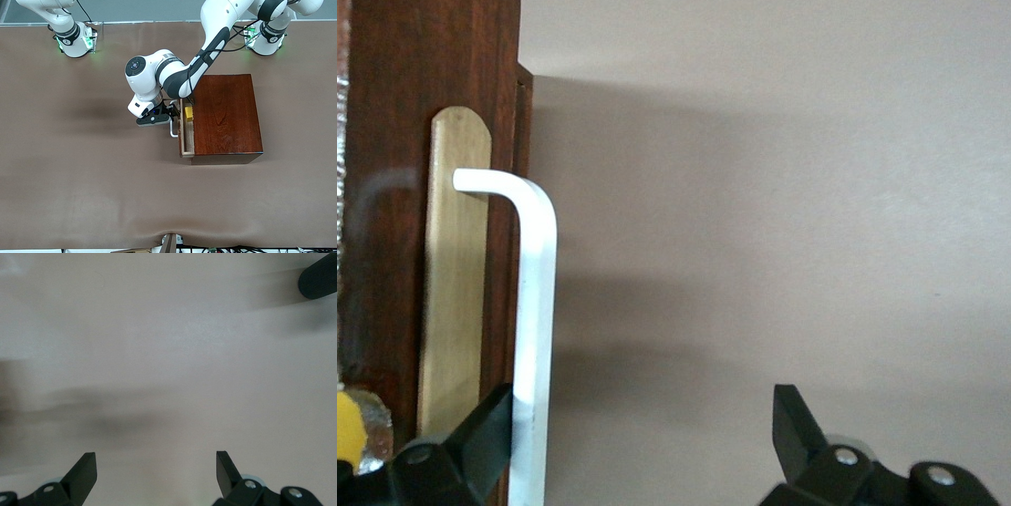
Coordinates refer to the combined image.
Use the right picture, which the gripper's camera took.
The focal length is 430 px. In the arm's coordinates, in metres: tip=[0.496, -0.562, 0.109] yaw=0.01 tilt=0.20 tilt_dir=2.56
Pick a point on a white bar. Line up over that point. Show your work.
White bar: pixel (534, 340)
Where the gripper would land: (689, 344)
Gap right in the image ≈ -0.030 m
Gap up in the image ≈ 0.031 m
Image right, in the arm's axes = (cos(yaw), sin(yaw)) = (cos(0.01), sin(0.01)) = (1.000, 0.010)
Image up, in the arm's axes = (-sin(yaw), cos(yaw)) = (-0.010, 1.000)
Move = gap right * image right + gap up * image up = -0.030 * (1.000, 0.010) + 0.031 * (-0.010, 1.000) = (-0.030, 0.031) m
New position = tip + move = (0.496, -0.562) + (-0.030, 0.031) = (0.466, -0.531) m
Length of the move = sqrt((-0.030)^2 + 0.031^2) = 0.043 m
Lined up to begin with (within 0.02 m)? 0.043 >= 0.02, so no
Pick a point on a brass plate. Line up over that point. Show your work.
Brass plate: pixel (454, 275)
Where the gripper would land: (689, 344)
Gap right in the image ≈ -0.060 m
Gap up in the image ≈ 0.053 m
Image right, in the arm's axes = (cos(yaw), sin(yaw)) = (cos(0.01), sin(0.01)) = (1.000, 0.010)
Image up, in the arm's axes = (-sin(yaw), cos(yaw)) = (-0.010, 1.000)
Move = gap right * image right + gap up * image up = -0.060 * (1.000, 0.010) + 0.053 * (-0.010, 1.000) = (-0.061, 0.052) m
New position = tip + move = (0.496, -0.562) + (-0.061, 0.052) = (0.435, -0.510) m
Length of the move = sqrt((-0.061)^2 + 0.052^2) = 0.080 m
Lined up to begin with (within 0.02 m)? 0.080 >= 0.02, so no
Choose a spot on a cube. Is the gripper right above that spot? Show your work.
Cube: pixel (338, 427)
Where the gripper would land: (689, 344)
Gap right in the image ≈ -0.080 m
Gap up in the image ≈ 0.009 m (measured parallel to the ground, though from here the point appears below the landing spot)
Image right, in the arm's axes = (cos(yaw), sin(yaw)) = (cos(0.01), sin(0.01)) = (1.000, 0.010)
Image up, in the arm's axes = (-sin(yaw), cos(yaw)) = (-0.010, 1.000)
Move = gap right * image right + gap up * image up = -0.080 * (1.000, 0.010) + 0.009 * (-0.010, 1.000) = (-0.080, 0.008) m
New position = tip + move = (0.496, -0.562) + (-0.080, 0.008) = (0.416, -0.554) m
Length of the move = sqrt((-0.080)^2 + 0.008^2) = 0.080 m
Lined up (within 0.02 m)? 0.080 >= 0.02, so no
